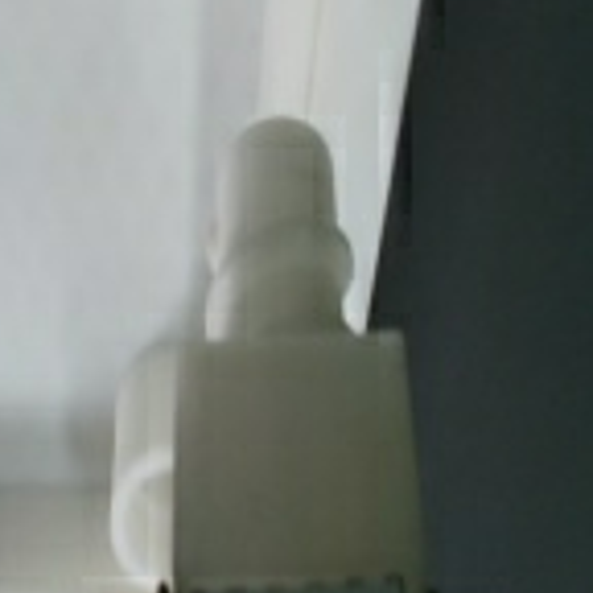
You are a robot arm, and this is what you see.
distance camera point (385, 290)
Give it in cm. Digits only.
19.8

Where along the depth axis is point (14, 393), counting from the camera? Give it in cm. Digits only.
18.6

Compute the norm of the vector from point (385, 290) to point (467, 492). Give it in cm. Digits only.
6.4

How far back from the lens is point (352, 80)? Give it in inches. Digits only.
5.9

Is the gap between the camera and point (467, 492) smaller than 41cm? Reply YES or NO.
YES.

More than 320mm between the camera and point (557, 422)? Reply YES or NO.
NO.

